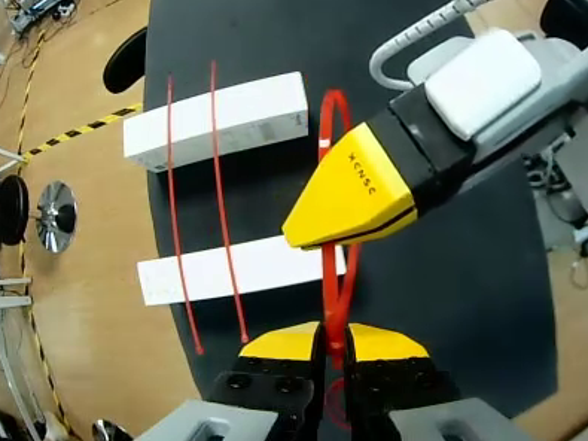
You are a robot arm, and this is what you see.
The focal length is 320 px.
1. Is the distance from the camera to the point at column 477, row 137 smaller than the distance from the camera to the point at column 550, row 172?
Yes.
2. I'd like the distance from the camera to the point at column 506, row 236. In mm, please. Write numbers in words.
Four hundred seventy-three millimetres.
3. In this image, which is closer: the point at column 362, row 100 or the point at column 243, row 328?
The point at column 243, row 328.
